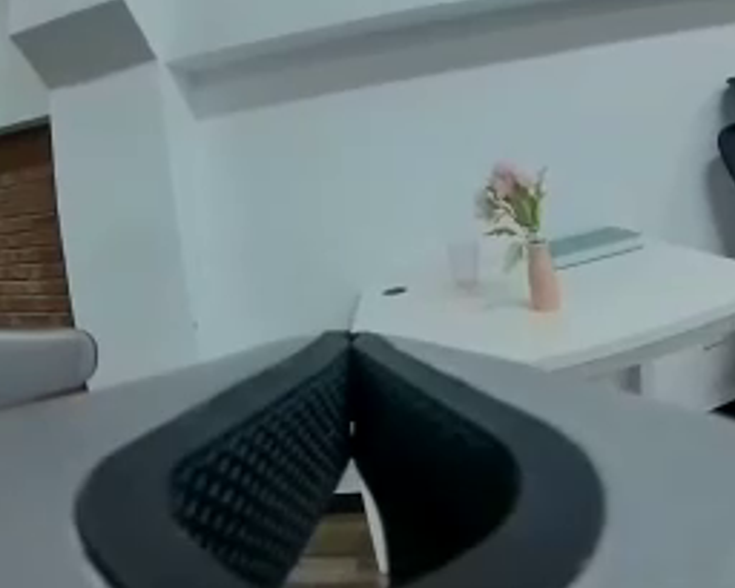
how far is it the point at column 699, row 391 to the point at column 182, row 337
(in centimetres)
About 160.0 cm
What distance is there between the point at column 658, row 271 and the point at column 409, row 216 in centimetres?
About 64.8 cm
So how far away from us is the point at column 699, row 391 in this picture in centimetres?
About 133.1 cm
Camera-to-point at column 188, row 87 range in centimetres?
About 113.9 cm
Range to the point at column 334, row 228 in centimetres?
About 124.3 cm
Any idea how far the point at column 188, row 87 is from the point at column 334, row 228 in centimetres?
About 62.4 cm
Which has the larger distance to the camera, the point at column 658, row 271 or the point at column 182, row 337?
The point at column 182, row 337
